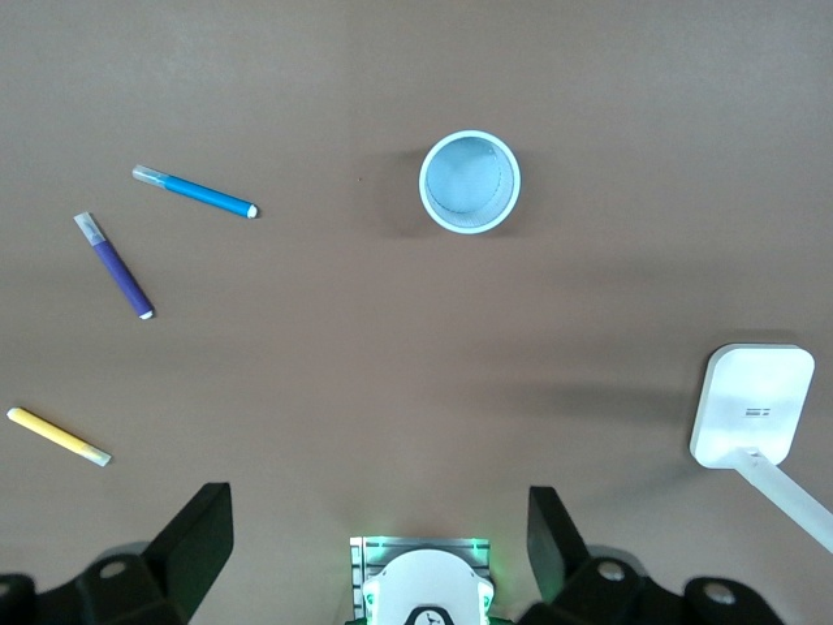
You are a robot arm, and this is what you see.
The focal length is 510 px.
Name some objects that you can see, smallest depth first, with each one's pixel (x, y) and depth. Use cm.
- light blue cup: [469, 181], 53.7 cm
- blue marker: [245, 208], 54.7 cm
- purple marker: [91, 231], 55.8 cm
- yellow marker: [18, 416], 63.7 cm

